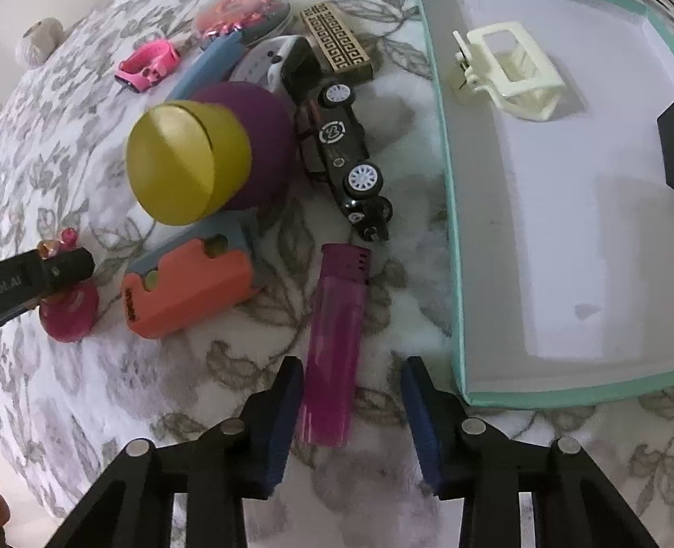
The spot at column 503, row 206 appears at a camera distance of 12.4 cm.
Measured from the camera, the spot at column 583, row 168 sits behind the spot at column 460, row 432 by 4.8 cm.
Looking at the spot at column 184, row 167 and the spot at column 264, row 544, the one further back is the spot at column 264, row 544.
Judging by eye, the spot at column 400, row 6 is 16.4 cm from the camera.
Judging by eye, the spot at column 102, row 235 is 16.8 cm from the camera.
